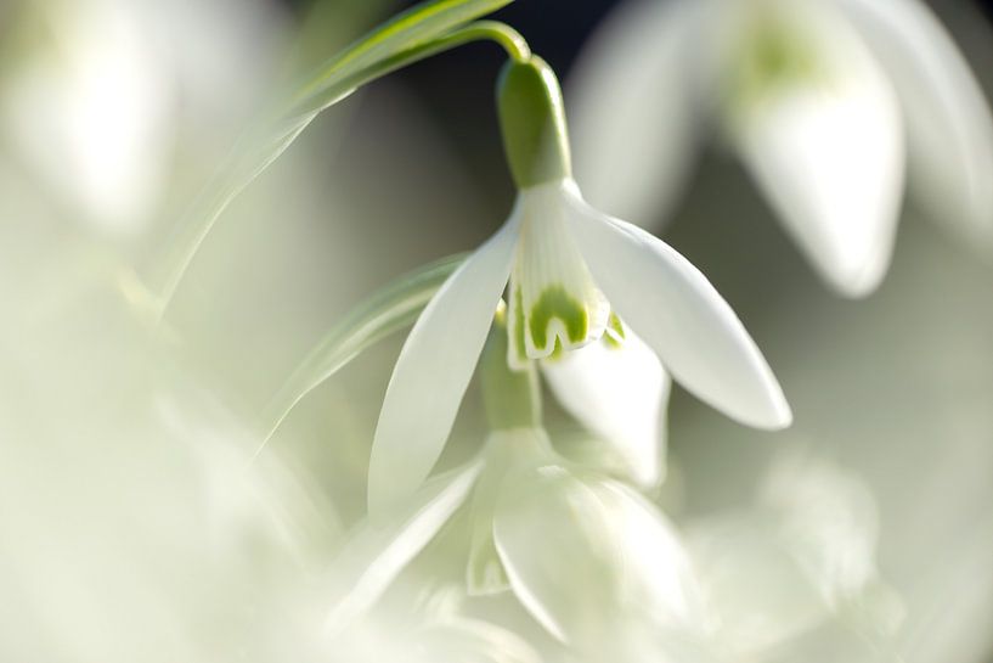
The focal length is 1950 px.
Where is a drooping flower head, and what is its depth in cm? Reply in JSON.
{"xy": [559, 302], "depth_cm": 11.9}
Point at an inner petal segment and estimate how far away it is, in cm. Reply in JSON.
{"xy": [551, 291], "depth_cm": 11.9}
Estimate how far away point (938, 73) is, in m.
0.14
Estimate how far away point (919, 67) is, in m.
0.14
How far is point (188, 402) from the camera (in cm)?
11.2
